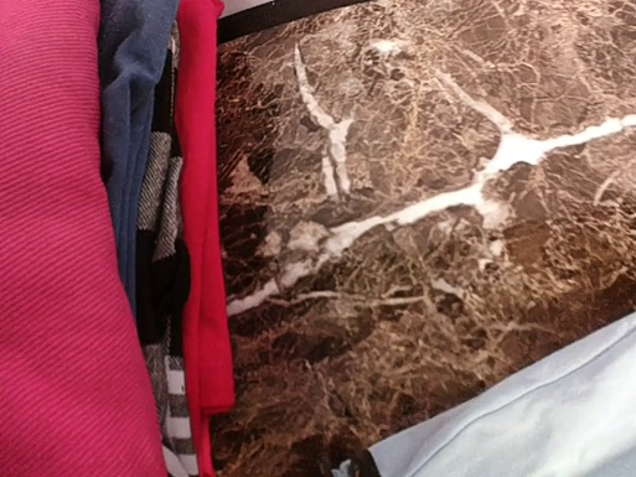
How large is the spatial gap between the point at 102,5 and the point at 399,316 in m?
0.150

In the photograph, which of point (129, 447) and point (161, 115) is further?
point (161, 115)

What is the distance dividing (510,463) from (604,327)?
2.20 inches

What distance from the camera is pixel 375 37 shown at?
16.4 centimetres

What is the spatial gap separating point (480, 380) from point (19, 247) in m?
0.139

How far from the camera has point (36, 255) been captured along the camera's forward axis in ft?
0.264

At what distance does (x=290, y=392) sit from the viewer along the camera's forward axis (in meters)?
0.144

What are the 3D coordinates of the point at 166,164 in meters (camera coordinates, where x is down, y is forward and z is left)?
(-0.025, 0.134, 0.050)

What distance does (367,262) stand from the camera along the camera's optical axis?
0.147 meters

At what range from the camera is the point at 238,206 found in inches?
6.41

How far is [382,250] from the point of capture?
147 mm

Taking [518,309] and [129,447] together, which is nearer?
[129,447]

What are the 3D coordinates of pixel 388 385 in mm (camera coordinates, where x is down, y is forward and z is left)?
(50, 137, -24)

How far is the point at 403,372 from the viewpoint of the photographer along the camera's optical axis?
0.449ft

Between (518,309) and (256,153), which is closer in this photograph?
(518,309)

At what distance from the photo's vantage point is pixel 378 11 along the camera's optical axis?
0.546ft

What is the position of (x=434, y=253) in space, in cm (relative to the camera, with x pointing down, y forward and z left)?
(0.5, 14.2, -4.0)

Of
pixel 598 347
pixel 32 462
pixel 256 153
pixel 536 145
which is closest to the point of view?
pixel 32 462

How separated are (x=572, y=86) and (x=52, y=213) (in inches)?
7.09

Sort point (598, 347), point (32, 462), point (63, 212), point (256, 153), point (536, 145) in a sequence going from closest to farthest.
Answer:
point (32, 462)
point (63, 212)
point (598, 347)
point (536, 145)
point (256, 153)

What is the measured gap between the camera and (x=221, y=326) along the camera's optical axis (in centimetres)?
14.2

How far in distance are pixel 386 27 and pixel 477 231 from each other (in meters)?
0.094

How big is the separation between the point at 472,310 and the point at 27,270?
5.13 inches
